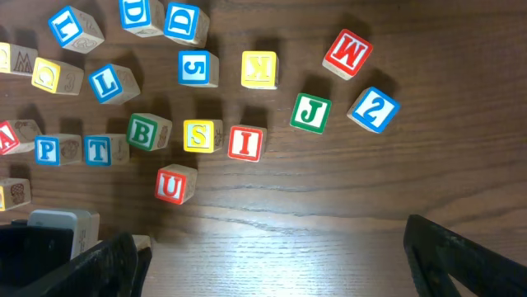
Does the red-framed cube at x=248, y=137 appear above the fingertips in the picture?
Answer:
yes
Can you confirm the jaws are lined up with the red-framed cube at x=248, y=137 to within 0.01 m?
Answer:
no
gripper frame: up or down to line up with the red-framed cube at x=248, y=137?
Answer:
down
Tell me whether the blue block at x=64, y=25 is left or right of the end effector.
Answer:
left
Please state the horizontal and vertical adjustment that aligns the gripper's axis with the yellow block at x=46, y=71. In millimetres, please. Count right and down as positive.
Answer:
-220, -29
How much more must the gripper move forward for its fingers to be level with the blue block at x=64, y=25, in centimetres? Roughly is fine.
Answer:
21
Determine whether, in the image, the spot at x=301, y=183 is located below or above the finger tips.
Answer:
above
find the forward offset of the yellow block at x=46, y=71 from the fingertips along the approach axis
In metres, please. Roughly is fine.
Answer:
0.20
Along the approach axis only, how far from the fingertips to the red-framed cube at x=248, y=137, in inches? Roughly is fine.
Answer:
6
